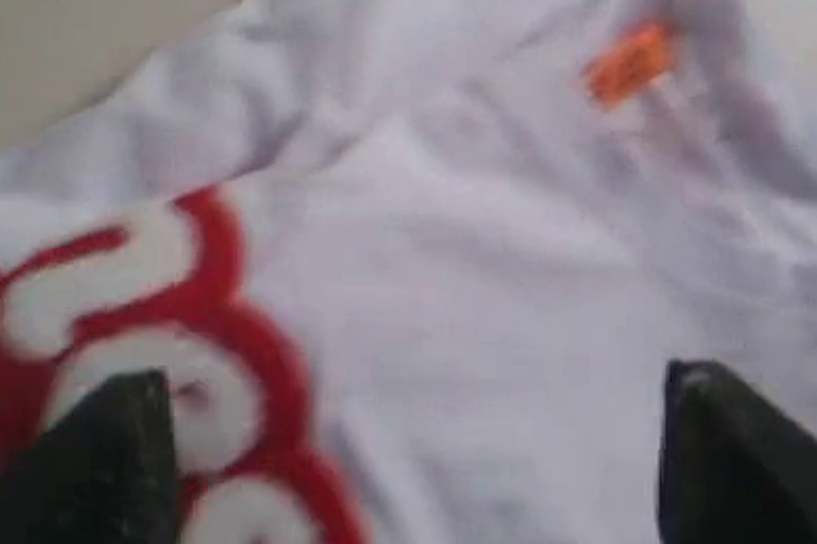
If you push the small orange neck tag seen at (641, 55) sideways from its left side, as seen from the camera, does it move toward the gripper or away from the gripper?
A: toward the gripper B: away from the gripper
B

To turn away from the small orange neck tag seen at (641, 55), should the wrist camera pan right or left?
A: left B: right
A

